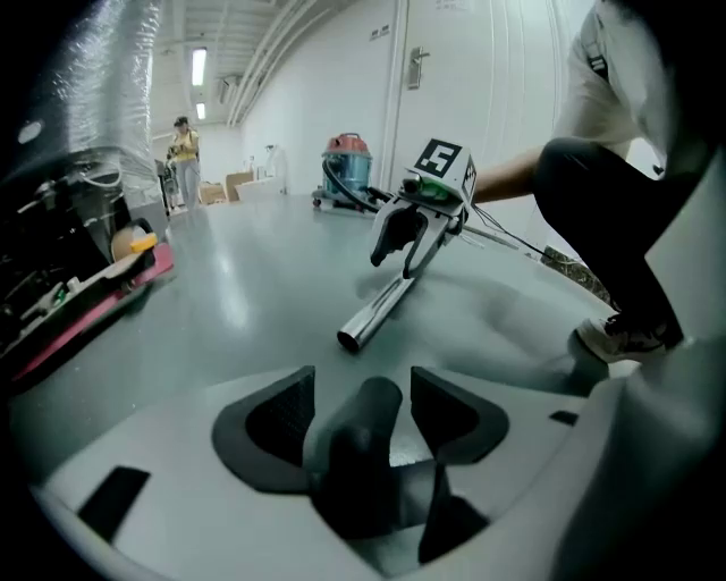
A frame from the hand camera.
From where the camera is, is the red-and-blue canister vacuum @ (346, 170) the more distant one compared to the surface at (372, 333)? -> Yes.
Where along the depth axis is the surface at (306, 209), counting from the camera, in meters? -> Its depth is about 0.979 meters.
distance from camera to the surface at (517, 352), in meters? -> Depth: 0.204 meters.
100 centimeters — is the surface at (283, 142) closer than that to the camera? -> No.
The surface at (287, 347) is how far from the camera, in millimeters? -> Around 194 millimeters.
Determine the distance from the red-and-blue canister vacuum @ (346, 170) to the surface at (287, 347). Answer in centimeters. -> Roughly 104.4 centimeters in a straight line.
